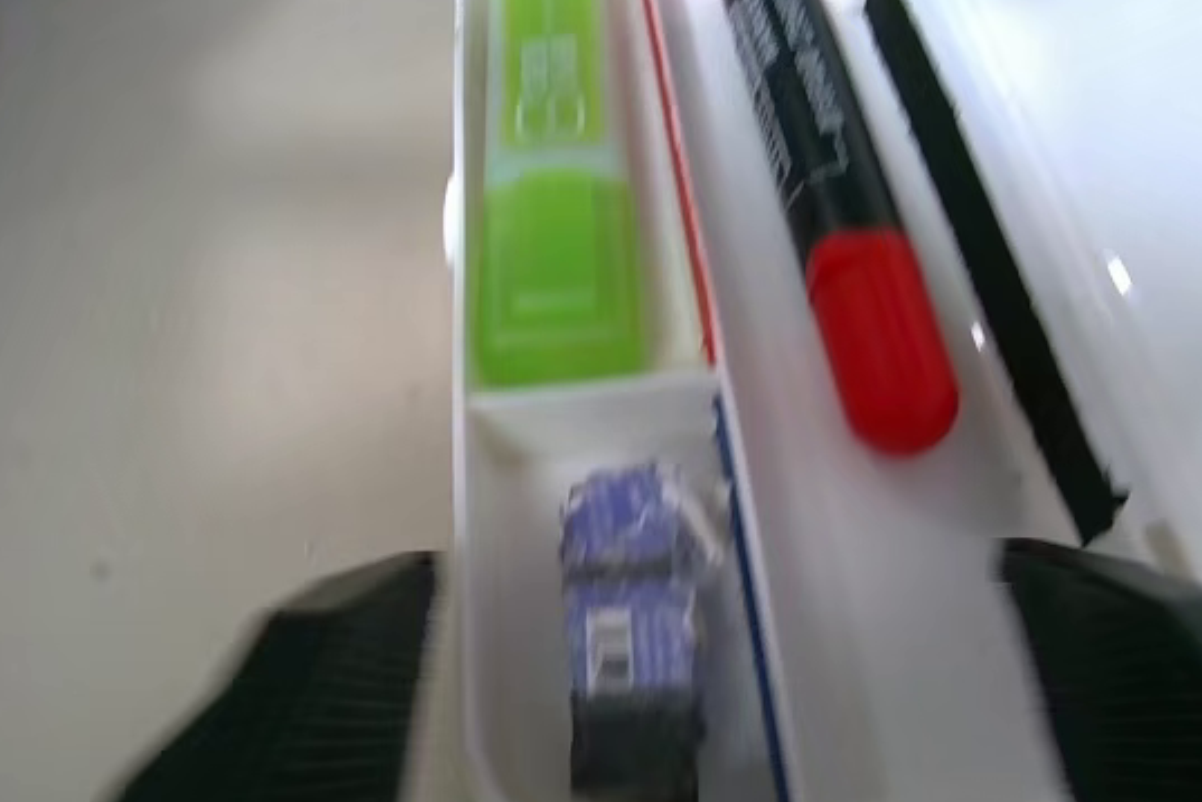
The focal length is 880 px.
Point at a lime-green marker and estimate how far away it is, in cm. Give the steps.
Position in the image: (560, 285)
Edges: (484, 173), (625, 173)
Span in pixels = 625 - 484 = 141 px
Actual span ≈ 2.2 cm
Depth = focal length * actual span / span in pixels = 880 * 2.2 / 141 = 13.7 cm
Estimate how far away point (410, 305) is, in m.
0.16
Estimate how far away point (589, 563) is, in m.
0.11
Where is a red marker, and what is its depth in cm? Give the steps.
Position in the image: (869, 296)
Edges: (788, 216), (884, 185)
Span in pixels = sqrt((884 - 788)^2 + (216 - 185)^2) = 101 px
Actual span ≈ 1.6 cm
Depth = focal length * actual span / span in pixels = 880 * 1.6 / 101 = 13.9 cm
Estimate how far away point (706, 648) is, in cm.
11.7
